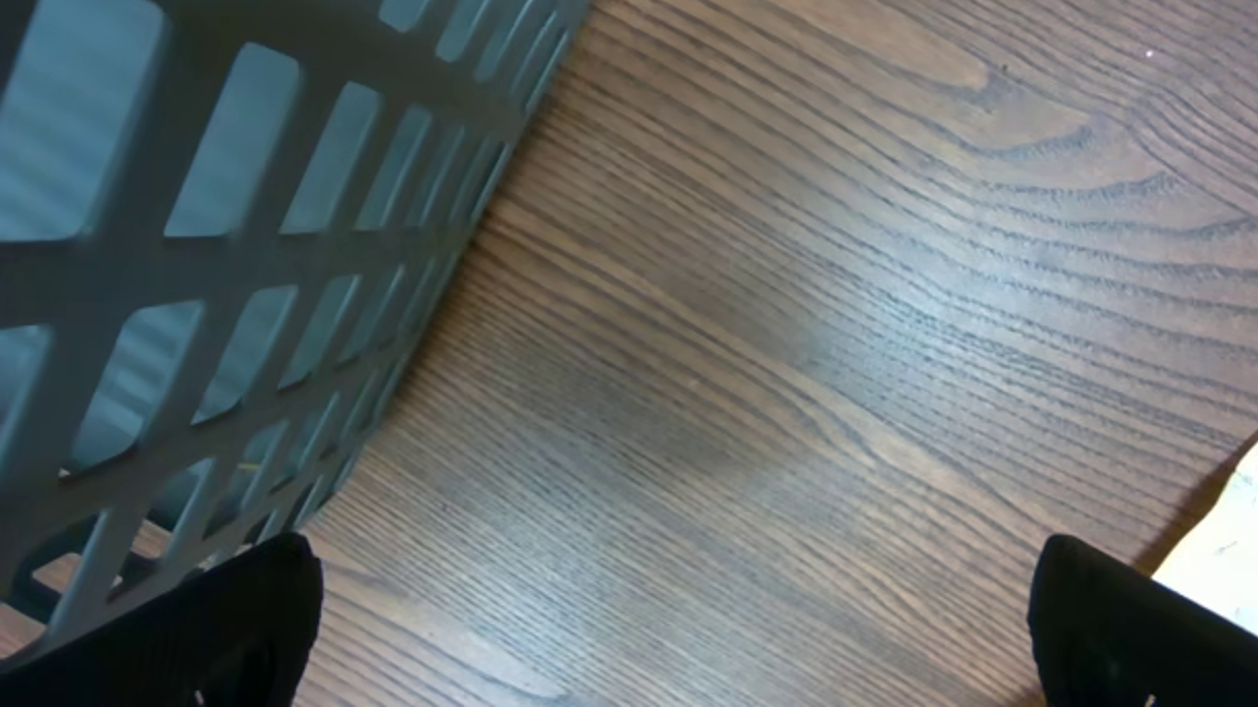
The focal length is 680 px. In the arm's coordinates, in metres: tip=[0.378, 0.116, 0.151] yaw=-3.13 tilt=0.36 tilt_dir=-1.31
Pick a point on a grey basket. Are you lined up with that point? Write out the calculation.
Grey basket: at (222, 341)
Spot straight below the gripper: (703, 381)
Gap right in the picture ~ -0.073 m
Gap up in the picture ~ 0.031 m
Picture right, in the arm's axes = (cos(yaw), sin(yaw)) = (cos(-3.13), sin(-3.13)) = (-1.000, -0.012)
Picture up, in the arm's axes = (-sin(yaw), cos(yaw)) = (0.012, -1.000)
Move = gap right * picture right + gap up * picture up = -0.073 * (-1.000, -0.012) + 0.031 * (0.012, -1.000) = (0.073, -0.030) m
Target = tip + move = (0.378, 0.116) + (0.073, -0.030) = (0.451, 0.086) m
Distance to move = sqrt(0.073**2 + (-0.030)**2) = 0.079 m
Lined up (within 0.02 m)? 0.079 >= 0.02, so no
